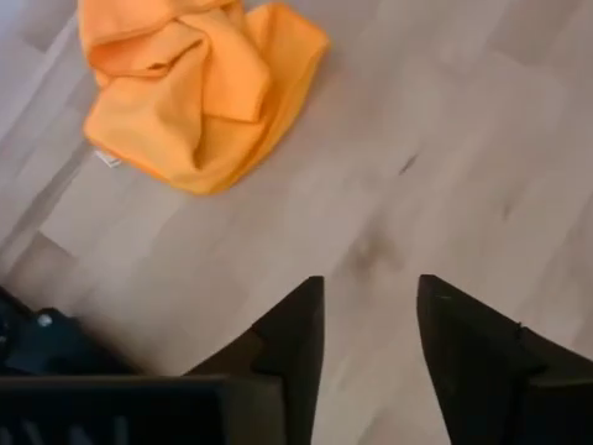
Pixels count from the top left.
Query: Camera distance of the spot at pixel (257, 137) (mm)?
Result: 335 millimeters.
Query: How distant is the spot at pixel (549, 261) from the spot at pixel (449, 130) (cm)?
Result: 13.3 centimeters.
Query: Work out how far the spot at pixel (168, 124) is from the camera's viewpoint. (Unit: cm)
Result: 31.8 centimeters.
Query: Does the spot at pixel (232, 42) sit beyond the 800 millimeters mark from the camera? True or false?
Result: False.
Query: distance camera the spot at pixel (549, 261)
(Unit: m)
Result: 0.302 meters.
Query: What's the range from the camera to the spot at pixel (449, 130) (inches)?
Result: 12.7 inches.
